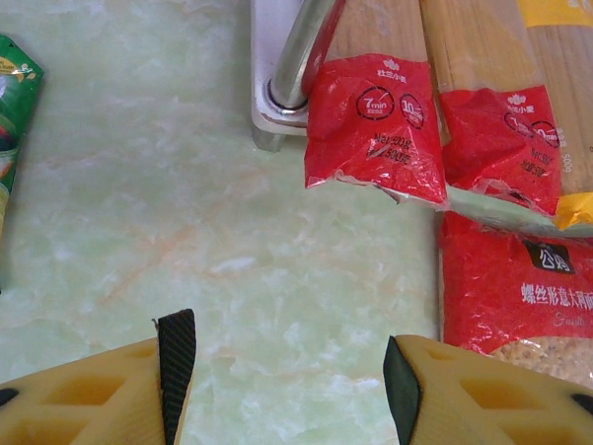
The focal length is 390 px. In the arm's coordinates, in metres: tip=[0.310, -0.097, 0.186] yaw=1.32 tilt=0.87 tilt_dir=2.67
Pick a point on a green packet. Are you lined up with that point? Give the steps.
Green packet: at (5, 75)
Spot straight below the gripper: (224, 335)
Gap right in the image ~ -0.155 m
Gap up in the image ~ 0.157 m
Image right, in the arm's axes = (cos(yaw), sin(yaw)) = (cos(1.32), sin(1.32)) = (0.248, 0.969)
Image up, in the arm's axes = (-sin(yaw), cos(yaw)) = (-0.969, 0.248)
Move = gap right * image right + gap up * image up = -0.155 * (0.248, 0.969) + 0.157 * (-0.969, 0.248) = (-0.191, -0.111) m
Goal = tip + move = (0.310, -0.097) + (-0.191, -0.111) = (0.119, -0.208) m
Length of the move = sqrt((-0.191)**2 + (-0.111)**2) = 0.221 m
Lined up (within 0.02 m)? 0.221 >= 0.02, so no
